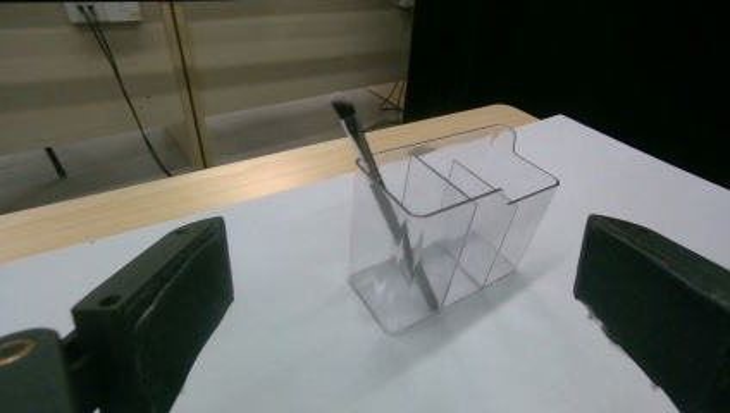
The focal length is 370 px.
The physical width of the organizer at (446,219) comes out to 14.3cm.
